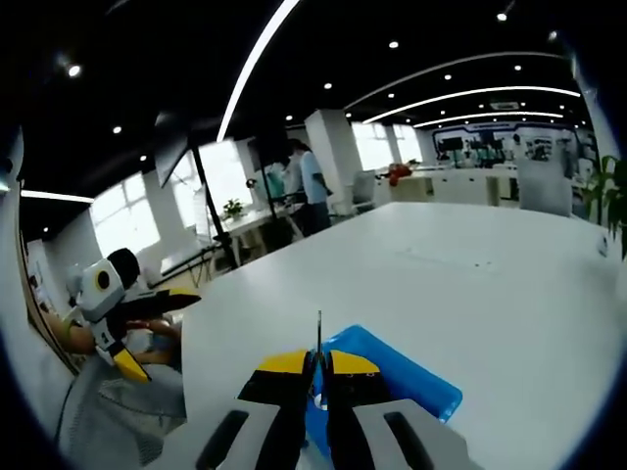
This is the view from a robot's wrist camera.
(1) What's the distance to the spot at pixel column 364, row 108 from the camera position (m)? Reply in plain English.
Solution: The spot at pixel column 364, row 108 appears at a camera distance of 3.79 metres.
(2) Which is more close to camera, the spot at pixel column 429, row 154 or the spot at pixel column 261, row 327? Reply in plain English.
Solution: Between the spot at pixel column 261, row 327 and the spot at pixel column 429, row 154, the nearer to the camera turns out to be the spot at pixel column 261, row 327.
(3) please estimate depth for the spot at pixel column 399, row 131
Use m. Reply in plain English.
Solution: The camera is separated from the spot at pixel column 399, row 131 by 5.06 metres.
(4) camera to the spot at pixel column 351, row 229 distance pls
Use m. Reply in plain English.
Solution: The distance between the camera and the spot at pixel column 351, row 229 comes out to 0.84 metres.
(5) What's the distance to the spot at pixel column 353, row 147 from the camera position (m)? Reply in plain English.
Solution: From where the picture was taken, the spot at pixel column 353, row 147 is about 3.70 metres away.
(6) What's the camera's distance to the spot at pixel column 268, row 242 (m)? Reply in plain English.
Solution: From the look of it, the spot at pixel column 268, row 242 is 2.67 metres from the camera.
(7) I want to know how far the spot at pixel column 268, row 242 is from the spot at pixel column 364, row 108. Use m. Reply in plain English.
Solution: The actual distance between the spot at pixel column 268, row 242 and the spot at pixel column 364, row 108 is close to 3.74 metres.
